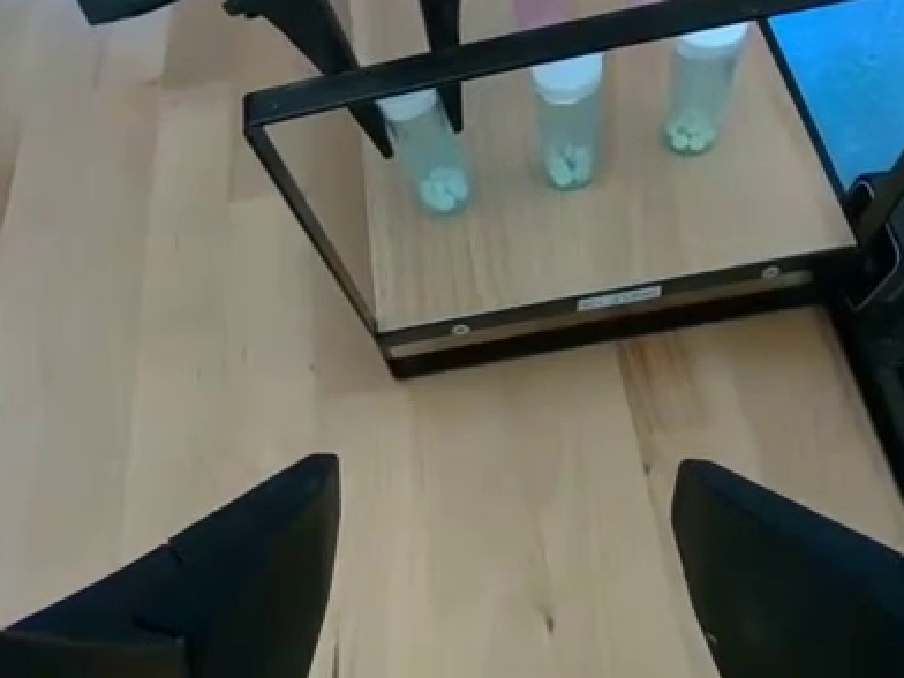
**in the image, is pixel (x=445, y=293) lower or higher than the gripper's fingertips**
higher

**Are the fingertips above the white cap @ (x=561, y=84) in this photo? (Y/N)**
N

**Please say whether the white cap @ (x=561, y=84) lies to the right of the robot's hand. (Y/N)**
Y

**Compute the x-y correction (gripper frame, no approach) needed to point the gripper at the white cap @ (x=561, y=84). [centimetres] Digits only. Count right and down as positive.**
3.3, -6.0

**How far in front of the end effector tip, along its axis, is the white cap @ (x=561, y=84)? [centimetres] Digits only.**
20.0

